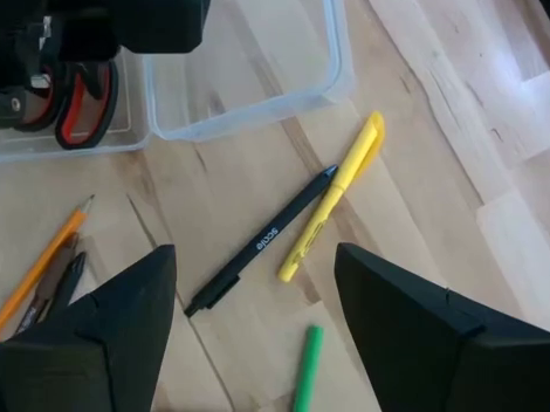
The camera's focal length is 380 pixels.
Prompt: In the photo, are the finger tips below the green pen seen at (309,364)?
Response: No.

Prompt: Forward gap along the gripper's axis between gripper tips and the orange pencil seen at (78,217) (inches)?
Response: About 5.4 in along the axis.

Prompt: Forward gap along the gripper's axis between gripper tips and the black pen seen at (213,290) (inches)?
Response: About 4.8 in along the axis.

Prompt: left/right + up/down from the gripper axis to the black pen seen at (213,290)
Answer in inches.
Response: You'd move 0.8 in left and 3.5 in down.

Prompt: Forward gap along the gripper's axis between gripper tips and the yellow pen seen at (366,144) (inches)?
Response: About 6.8 in along the axis.

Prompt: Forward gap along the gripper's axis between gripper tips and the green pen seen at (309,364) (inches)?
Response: About 4.2 in along the axis.

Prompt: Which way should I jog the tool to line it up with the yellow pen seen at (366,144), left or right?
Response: That's right.

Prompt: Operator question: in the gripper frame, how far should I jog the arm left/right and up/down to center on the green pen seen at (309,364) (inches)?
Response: Shift 1.8 in right and 5.5 in down.

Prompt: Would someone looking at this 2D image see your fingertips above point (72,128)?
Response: No.

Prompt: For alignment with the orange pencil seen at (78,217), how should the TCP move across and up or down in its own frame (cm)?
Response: It's 11.0 cm left and 4.3 cm down.

